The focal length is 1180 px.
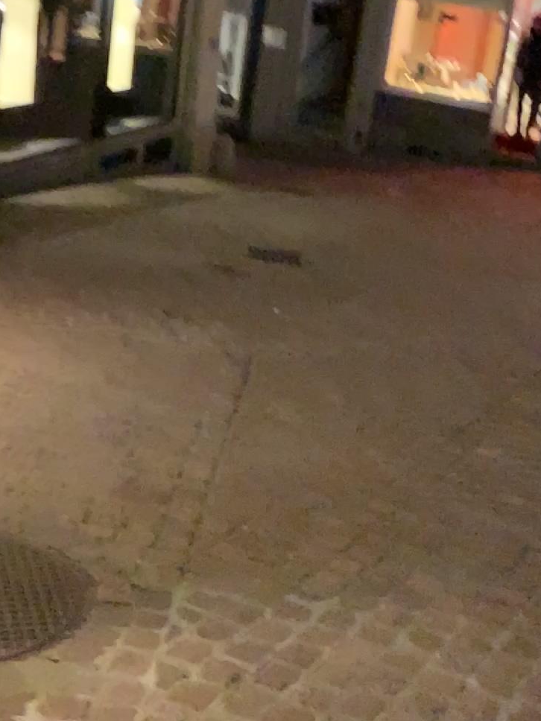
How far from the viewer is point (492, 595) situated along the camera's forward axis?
2.93m

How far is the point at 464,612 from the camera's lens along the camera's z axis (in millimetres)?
2839

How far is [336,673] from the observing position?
8.34 ft

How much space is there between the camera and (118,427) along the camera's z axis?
4.00 meters

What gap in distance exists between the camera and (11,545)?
307 centimetres

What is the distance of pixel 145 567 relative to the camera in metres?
3.04

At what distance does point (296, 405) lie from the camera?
4419mm

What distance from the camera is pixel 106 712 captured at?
2.36m

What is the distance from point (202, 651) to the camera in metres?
2.62
